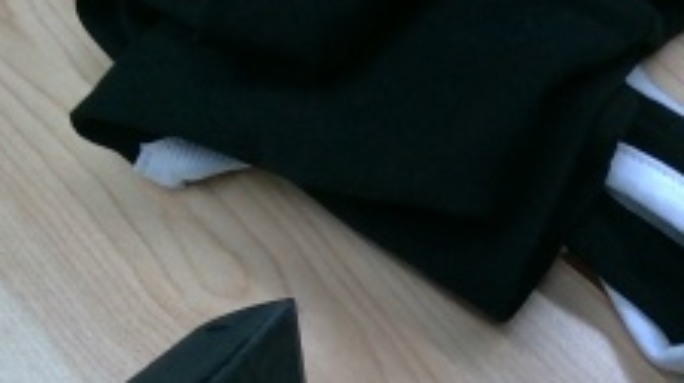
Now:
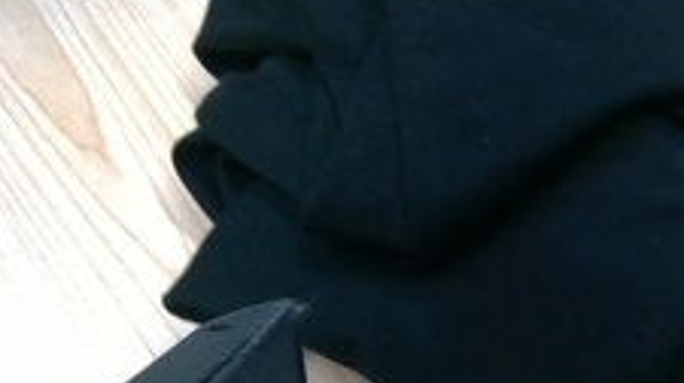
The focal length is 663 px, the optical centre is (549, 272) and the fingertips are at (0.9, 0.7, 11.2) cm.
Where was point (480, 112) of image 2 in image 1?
out of view
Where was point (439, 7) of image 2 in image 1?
out of view
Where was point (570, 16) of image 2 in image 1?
out of view
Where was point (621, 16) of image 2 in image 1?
out of view
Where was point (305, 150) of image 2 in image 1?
out of view
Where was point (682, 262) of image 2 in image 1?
[553, 35]
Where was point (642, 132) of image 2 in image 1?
out of view
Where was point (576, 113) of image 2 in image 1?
out of view
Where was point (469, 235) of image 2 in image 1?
[358, 41]
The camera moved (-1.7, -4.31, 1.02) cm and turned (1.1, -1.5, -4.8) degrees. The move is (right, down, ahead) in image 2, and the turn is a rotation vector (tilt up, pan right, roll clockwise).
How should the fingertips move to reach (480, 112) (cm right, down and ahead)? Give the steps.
Match in image 1: out of view, so can't triangulate
Estimated depth ≈ 13.1 cm
Right of the camera = (x - centre x) * depth / focal length = (480 - 549) * 13.1 / 663 = -1.4 cm
Down from the camera = (y - centre y) * depth / focal length = (112 - 272) * 13.1 / 663 = -3.2 cm
From the fingertips = (right, down, depth) - fingertips = (-1.4, -3.2, 13.1) - (0.9, 0.7, 11.2) = (-2.3, -3.9, 1.9) cm
Between the fingers? no
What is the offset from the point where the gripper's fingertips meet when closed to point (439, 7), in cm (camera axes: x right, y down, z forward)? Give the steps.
Match in image 1: out of view, so can't triangulate
Estimated depth ≈ 13.7 cm
Right of the camera = (x - centre x) * depth / focal length = (439 - 549) * 13.7 / 663 = -2.3 cm
Down from the camera = (y - centre y) * depth / focal length = (7 - 272) * 13.7 / 663 = -5.5 cm
From the fingertips = (right, down, depth) - fingertips = (-2.3, -5.5, 13.7) - (0.9, 0.7, 11.2) = (-3.2, -6.2, 2.5) cm
Between the fingers? no
